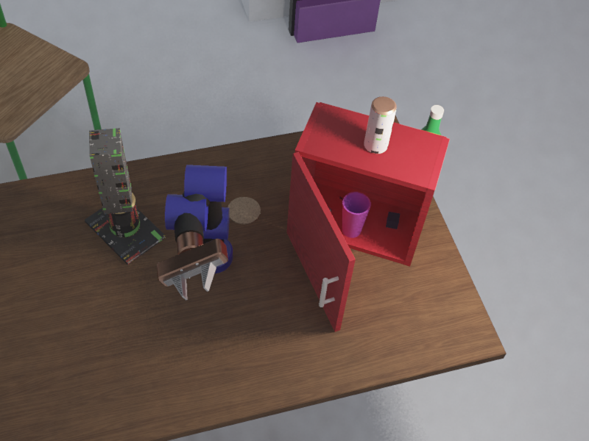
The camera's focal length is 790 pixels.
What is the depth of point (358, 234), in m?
1.976
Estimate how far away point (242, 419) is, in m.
1.713
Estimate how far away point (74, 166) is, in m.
3.104
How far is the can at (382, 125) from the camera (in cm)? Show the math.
Physical size: about 4.8 cm
Opposite edges: (368, 122), (391, 127)
Size in pixels = sqrt((391 - 368)^2 + (127 - 122)^2) = 24 px
Depth = focal length * physical size / size in pixels = 790 * 4.8 / 24 = 158.0 cm
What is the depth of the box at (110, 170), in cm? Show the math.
Physical size: about 7.2 cm
Opposite edges: (94, 174), (127, 167)
Size in pixels = sqrt((127 - 94)^2 + (174 - 167)^2) = 34 px
Depth = focal length * physical size / size in pixels = 790 * 7.2 / 34 = 167.3 cm
